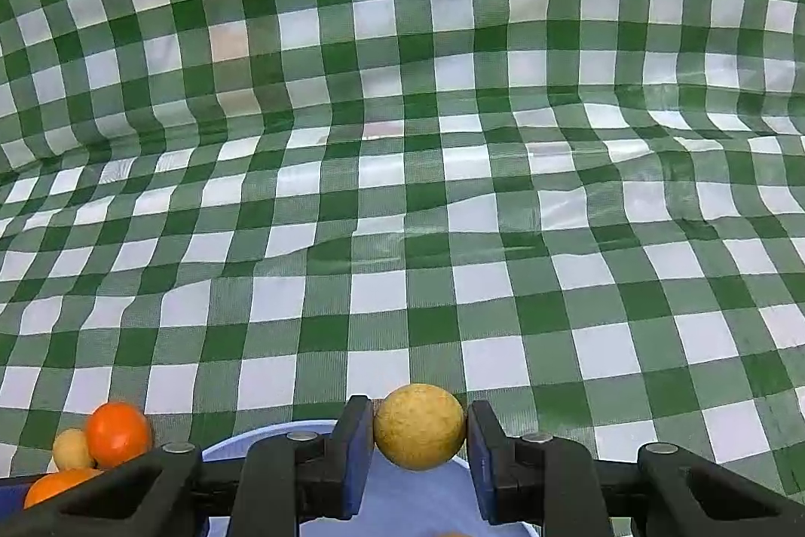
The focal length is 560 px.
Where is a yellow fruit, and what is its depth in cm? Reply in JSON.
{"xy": [419, 419], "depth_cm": 13.2}
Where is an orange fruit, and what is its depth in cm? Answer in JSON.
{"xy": [117, 429], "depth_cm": 25.7}
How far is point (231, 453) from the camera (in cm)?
24.3
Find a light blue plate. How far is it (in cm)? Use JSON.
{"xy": [407, 507], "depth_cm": 23.6}
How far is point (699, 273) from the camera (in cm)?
32.1
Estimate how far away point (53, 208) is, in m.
0.43
